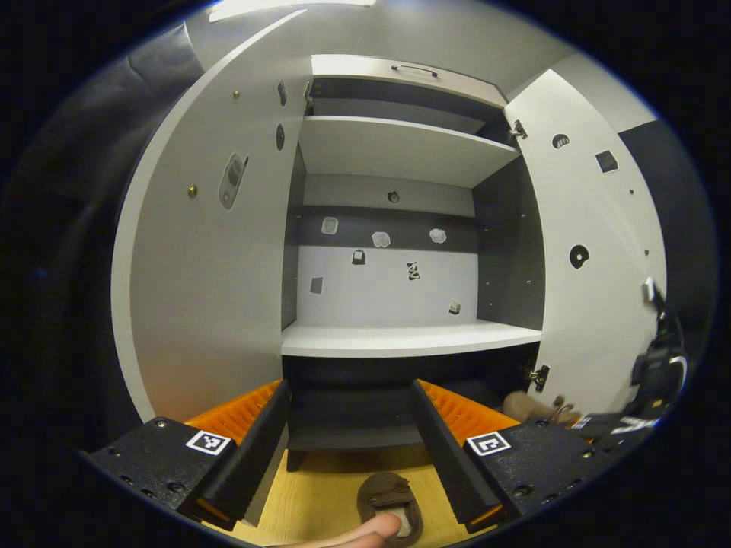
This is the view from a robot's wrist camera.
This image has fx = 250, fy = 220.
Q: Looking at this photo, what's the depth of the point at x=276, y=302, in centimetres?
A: 28.2 centimetres
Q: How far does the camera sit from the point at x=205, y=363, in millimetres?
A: 113 millimetres
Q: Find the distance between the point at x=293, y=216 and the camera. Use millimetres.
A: 465 millimetres
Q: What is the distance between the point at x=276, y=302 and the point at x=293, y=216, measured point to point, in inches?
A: 10.0 inches
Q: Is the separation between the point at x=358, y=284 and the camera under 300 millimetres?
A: no
